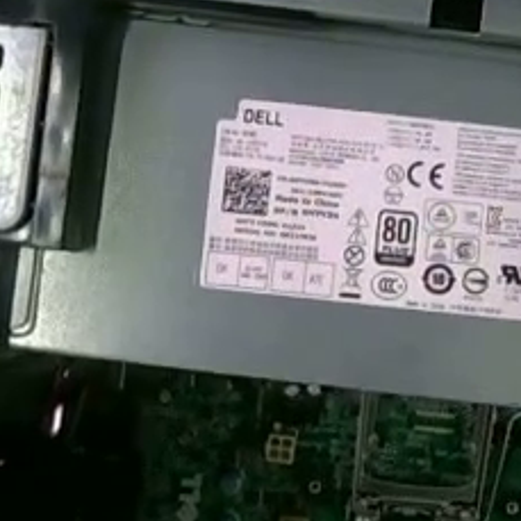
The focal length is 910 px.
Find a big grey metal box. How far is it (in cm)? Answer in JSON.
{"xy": [344, 208], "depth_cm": 20.1}
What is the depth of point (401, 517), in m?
0.339
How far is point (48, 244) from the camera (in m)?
0.191
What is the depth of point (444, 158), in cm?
20.2
